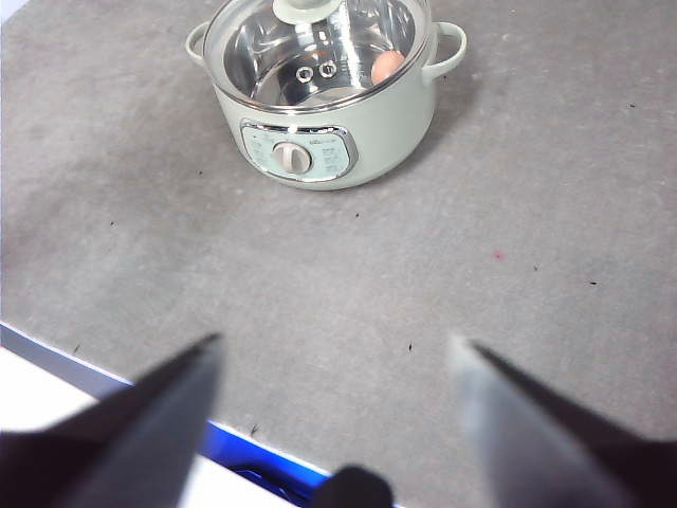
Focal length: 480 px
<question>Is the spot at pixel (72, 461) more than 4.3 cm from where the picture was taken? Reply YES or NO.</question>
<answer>YES</answer>
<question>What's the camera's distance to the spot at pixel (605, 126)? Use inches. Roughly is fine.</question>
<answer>21</answer>
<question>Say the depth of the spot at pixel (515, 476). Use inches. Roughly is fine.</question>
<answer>4</answer>
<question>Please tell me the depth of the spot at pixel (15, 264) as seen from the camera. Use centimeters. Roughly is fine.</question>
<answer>57</answer>
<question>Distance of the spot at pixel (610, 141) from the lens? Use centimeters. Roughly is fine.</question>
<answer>53</answer>
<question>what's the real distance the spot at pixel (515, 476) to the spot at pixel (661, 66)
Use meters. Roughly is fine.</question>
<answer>0.65</answer>
